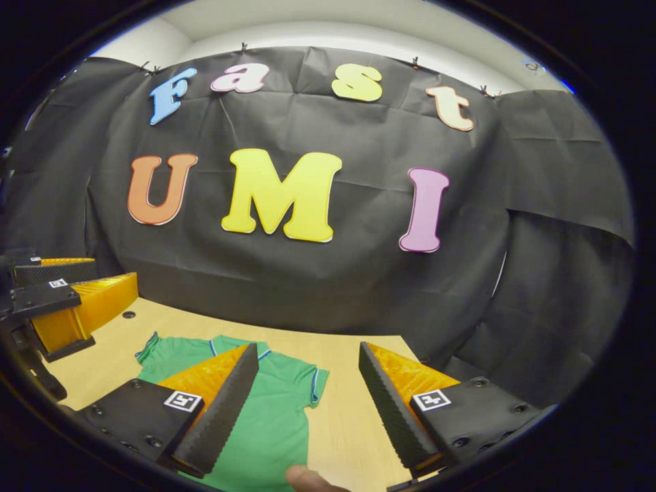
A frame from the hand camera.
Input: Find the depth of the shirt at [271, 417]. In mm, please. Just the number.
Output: 299
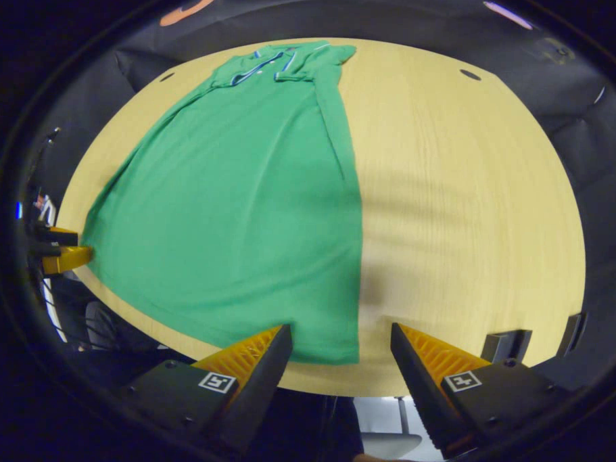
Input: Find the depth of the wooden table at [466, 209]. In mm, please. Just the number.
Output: 160
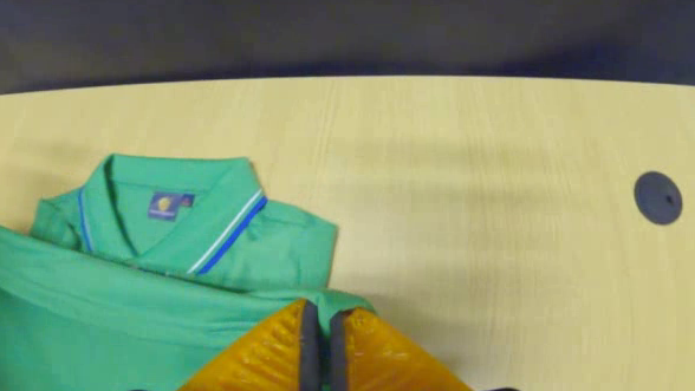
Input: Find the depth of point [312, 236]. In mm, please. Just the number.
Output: 264
